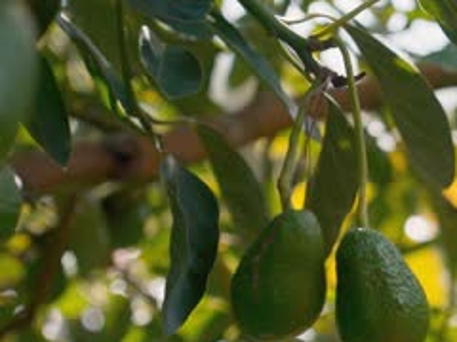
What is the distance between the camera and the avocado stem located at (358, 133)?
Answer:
152.8 centimeters.
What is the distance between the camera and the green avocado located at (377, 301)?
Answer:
149.3 centimeters.
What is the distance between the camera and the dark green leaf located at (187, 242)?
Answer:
150.6 centimeters.
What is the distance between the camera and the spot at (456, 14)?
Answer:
153.9 centimeters.
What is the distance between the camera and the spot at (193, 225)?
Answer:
152.2 centimeters.
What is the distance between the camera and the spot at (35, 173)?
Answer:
207.8 centimeters.
